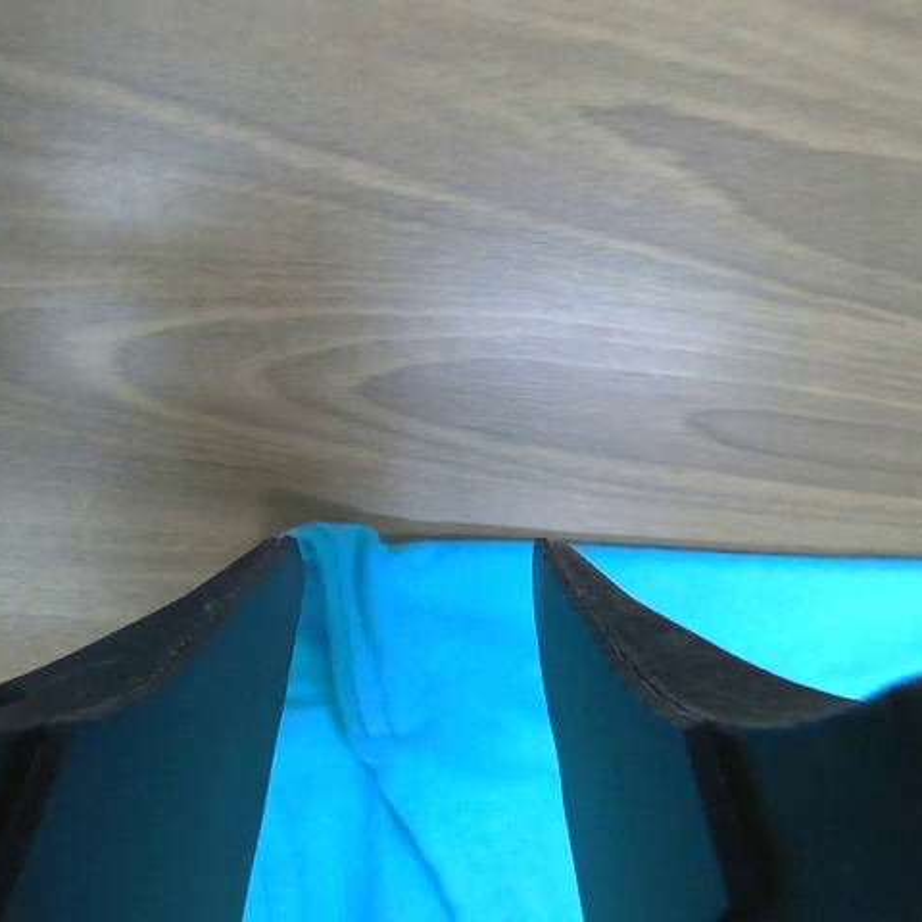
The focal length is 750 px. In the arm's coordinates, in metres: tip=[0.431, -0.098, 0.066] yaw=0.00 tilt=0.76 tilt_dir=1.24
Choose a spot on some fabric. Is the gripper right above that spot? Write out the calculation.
Fabric: pixel (415, 807)
Spot straight below the gripper: (368, 504)
Gap right in the picture ≈ 0.011 m
Gap up in the picture ≈ -0.088 m
Picture right, in the arm's axes = (cos(yaw), sin(yaw)) = (cos(0.00), sin(0.00)) = (1.000, 0.000)
Picture up, in the arm's axes = (-sin(yaw), cos(yaw)) = (0.000, 1.000)
Move = gap right · picture right + gap up · picture up = 0.011 · (1.000, 0.000) + (-0.088) · (0.000, 1.000) = (0.011, -0.088) m
New position = tip + move = (0.431, -0.098) + (0.011, -0.088) = (0.442, -0.186) m
Distance to move = √(0.011² + (-0.088)²) = 0.089 m
Lined up (within 0.02 m)? 0.089 ≥ 0.02, so no
